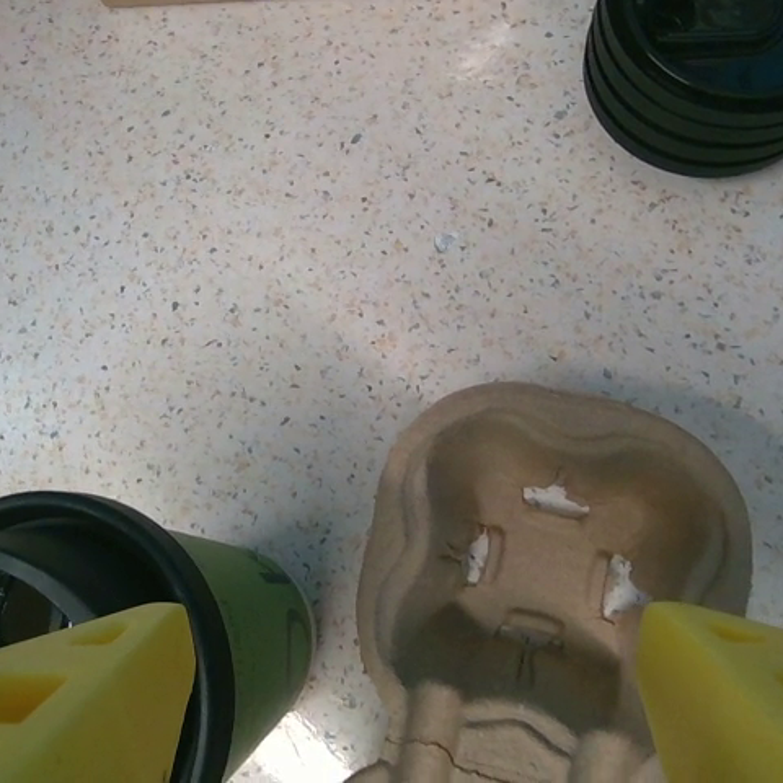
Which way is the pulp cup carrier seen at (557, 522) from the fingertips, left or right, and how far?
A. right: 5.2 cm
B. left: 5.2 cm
A
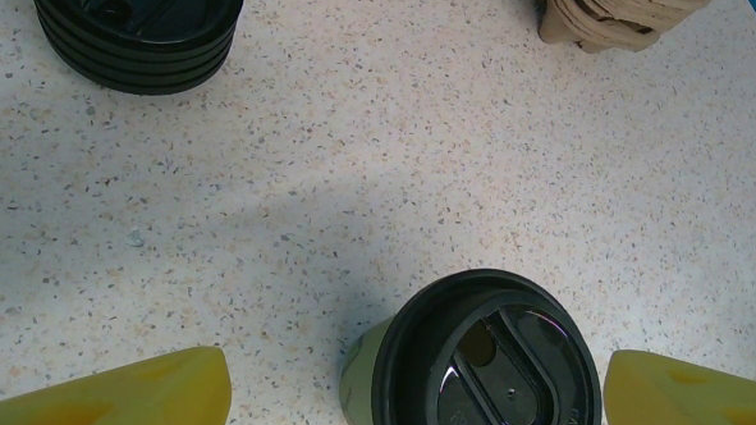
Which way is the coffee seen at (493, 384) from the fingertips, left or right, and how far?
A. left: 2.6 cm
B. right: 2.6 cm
B
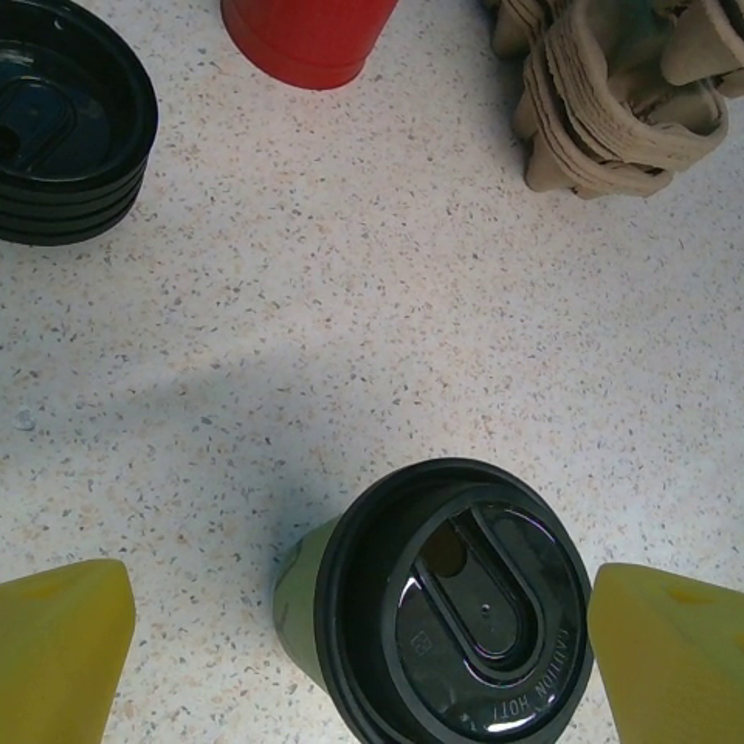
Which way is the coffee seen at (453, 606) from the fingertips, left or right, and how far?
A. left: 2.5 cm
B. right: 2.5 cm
B
